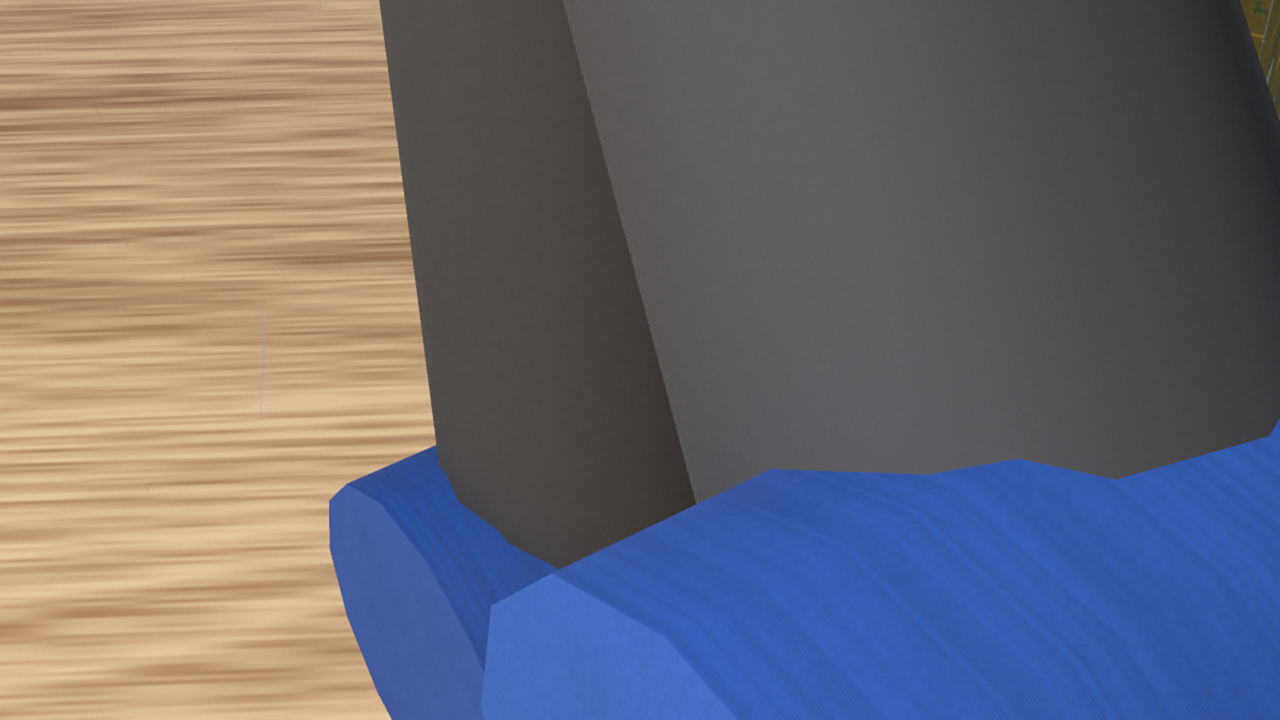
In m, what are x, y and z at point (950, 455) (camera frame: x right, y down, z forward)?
(0.029, 0.009, 0.187)

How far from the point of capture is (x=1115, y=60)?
0.194 meters

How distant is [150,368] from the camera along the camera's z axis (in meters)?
0.727

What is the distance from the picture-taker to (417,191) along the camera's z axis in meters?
0.398

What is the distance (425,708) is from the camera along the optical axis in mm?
480

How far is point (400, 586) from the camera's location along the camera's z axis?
45.9 centimetres

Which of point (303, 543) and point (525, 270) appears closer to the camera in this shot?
point (525, 270)

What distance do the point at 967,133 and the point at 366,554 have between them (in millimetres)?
307

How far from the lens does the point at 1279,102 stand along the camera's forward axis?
2.658ft

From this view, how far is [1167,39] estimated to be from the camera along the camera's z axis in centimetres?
19.8

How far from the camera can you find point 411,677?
481mm

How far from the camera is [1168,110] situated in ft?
0.637

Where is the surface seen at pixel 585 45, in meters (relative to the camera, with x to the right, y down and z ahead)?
(-0.006, -0.035, 0.221)

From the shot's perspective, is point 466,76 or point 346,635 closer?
point 466,76

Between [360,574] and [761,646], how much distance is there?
32.7 centimetres

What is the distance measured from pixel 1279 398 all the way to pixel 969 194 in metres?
0.036

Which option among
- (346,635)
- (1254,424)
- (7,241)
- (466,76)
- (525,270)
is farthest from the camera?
(7,241)

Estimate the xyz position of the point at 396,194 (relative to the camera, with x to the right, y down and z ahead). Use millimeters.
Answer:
(-98, -67, 806)

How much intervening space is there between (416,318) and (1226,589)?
591 millimetres

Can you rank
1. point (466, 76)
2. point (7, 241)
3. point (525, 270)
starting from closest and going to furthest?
1. point (466, 76)
2. point (525, 270)
3. point (7, 241)

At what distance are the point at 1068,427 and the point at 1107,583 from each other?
17mm

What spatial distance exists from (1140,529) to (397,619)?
31.4cm

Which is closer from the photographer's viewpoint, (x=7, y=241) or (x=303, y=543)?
(x=303, y=543)
